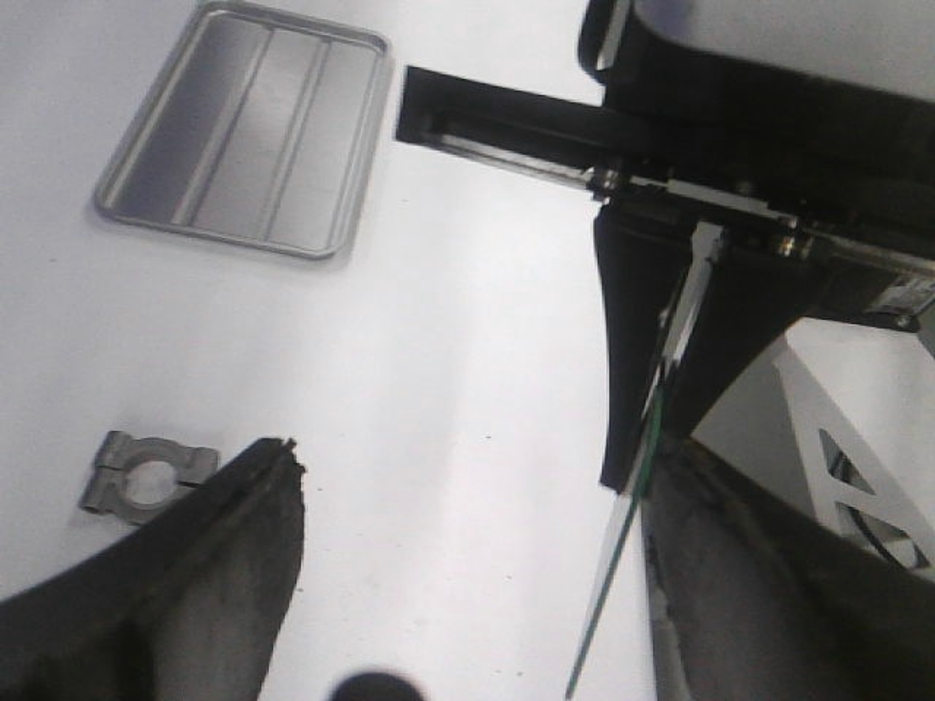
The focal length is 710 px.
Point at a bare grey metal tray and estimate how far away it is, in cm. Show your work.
Pixel: (244, 149)
Opposite edges: (145, 103), (371, 155)
Span in pixels = √((371 - 145)² + (155 - 103)²) = 232 px
Actual span ≈ 15.1 cm
Depth = focal length · actual span / span in pixels = 710 · 15.1 / 232 = 46.2 cm
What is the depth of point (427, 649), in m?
0.32
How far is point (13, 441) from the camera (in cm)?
34.0
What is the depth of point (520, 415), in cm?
39.9
